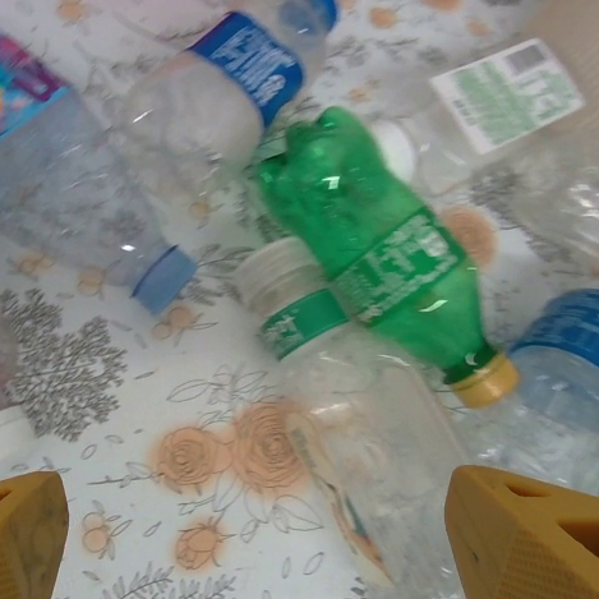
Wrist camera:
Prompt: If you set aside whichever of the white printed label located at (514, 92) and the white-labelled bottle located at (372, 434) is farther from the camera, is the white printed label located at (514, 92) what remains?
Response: no

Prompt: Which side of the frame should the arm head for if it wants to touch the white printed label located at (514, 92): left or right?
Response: right

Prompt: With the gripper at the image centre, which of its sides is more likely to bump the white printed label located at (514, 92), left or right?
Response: right

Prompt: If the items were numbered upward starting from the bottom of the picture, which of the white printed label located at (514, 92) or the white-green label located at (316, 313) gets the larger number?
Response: the white printed label

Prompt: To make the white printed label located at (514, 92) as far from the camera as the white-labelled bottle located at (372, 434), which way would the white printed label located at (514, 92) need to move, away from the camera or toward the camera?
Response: toward the camera

